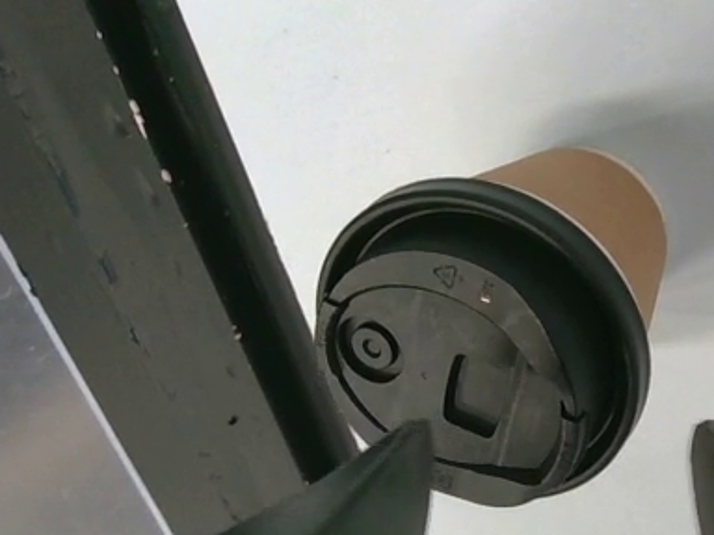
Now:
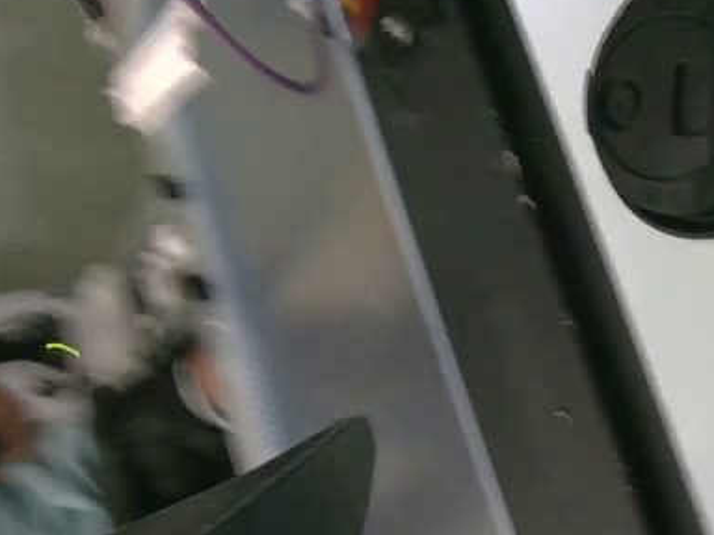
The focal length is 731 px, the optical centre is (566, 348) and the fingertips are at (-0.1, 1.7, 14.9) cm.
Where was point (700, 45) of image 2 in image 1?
[475, 333]
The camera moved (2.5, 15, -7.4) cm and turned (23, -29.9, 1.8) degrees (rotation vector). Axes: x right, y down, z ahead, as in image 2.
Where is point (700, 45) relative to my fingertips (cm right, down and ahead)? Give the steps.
Match in image 1: (475, 333)
Lens distortion: small
With the camera's turn undone = (475, 333) rotated by (-23, 29.9, -1.8) degrees = (893, 657)
Shift in y = 657 - 45 = 612 px
Pixels from centre = 657 - 348 = 309 px
Depth = (focal length * move down - pixels from centre * move ahead) / shift = (731 * 15 - 309 * (-7.4)) / 612 = (10965 - (-2286.6)) / 612 = 13251.6 / 612 = 21.7 cm
Right of the camera = (x - centre x) * depth / focal length = (700 - 566) * 21.7 / 731 = 4.0 cm
Down from the camera = (y - centre y) * depth / focal length = (45 - 348) * 21.7 / 731 = -9.0 cm
From the fingertips = (right, down, depth) - fingertips = (4.0, -9.0, 21.7) - (-0.1, 1.7, 14.9) = (4.1, -10.7, 6.8) cm
Would closing now pinch that exact spot? no
